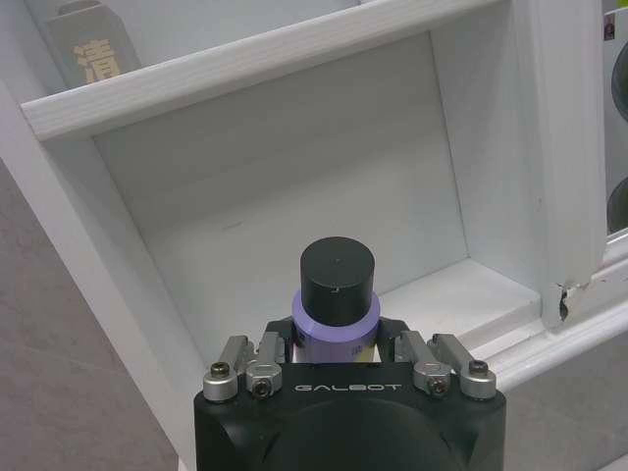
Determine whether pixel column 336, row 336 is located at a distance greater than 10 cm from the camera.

yes

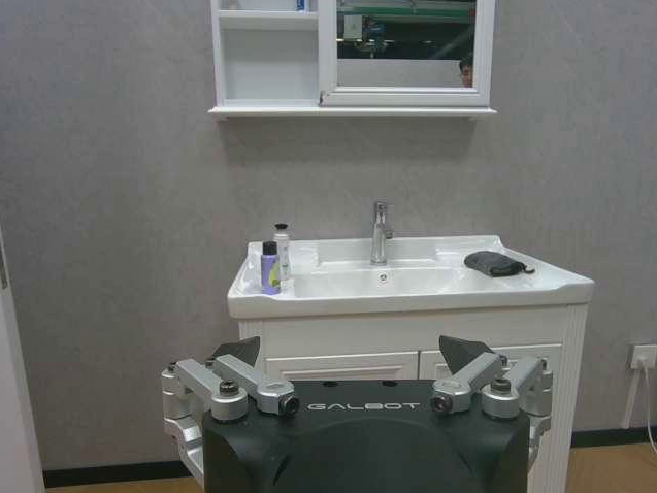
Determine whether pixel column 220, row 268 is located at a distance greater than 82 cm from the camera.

yes

